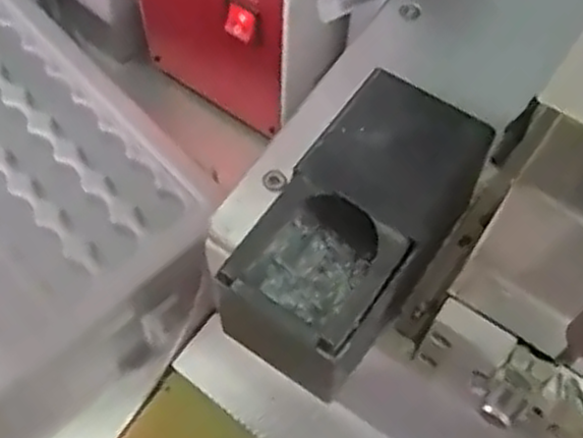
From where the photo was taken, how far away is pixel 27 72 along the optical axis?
0.538 m

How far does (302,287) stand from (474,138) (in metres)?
0.093

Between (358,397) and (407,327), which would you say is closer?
(407,327)

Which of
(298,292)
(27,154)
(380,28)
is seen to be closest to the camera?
(298,292)

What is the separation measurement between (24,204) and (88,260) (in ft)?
0.196

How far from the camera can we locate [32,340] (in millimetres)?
440

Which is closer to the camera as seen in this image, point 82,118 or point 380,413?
point 380,413

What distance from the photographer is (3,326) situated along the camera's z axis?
450 mm

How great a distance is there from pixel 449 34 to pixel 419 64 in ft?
0.070

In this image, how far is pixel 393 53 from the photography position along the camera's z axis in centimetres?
41.6

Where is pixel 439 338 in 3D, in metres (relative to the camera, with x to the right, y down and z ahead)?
(0.053, 0.043, 0.284)

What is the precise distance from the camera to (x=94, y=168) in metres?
0.506

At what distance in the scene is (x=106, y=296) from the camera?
450 mm

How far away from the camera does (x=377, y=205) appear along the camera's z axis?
0.953ft

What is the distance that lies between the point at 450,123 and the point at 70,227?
27.2cm

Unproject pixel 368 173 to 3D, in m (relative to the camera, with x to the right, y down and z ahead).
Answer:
(0.029, -0.017, 0.297)

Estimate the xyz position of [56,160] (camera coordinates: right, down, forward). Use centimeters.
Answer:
(-15.3, -3.8, 50.9)

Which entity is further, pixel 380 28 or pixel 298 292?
pixel 380 28

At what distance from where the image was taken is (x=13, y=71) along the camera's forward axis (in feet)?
1.765

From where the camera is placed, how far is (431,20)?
0.416 metres

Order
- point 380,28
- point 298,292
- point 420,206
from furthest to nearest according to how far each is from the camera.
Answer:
1. point 380,28
2. point 298,292
3. point 420,206

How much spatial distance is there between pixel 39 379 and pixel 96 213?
0.109 metres

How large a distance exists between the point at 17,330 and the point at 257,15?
0.744 ft
